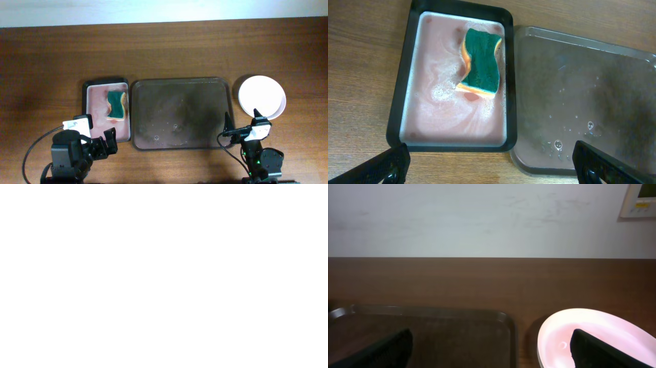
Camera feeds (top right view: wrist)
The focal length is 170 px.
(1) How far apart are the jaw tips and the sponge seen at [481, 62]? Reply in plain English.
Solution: roughly 214 mm
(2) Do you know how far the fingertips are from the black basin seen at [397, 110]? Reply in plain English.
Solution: Approximately 213 mm.
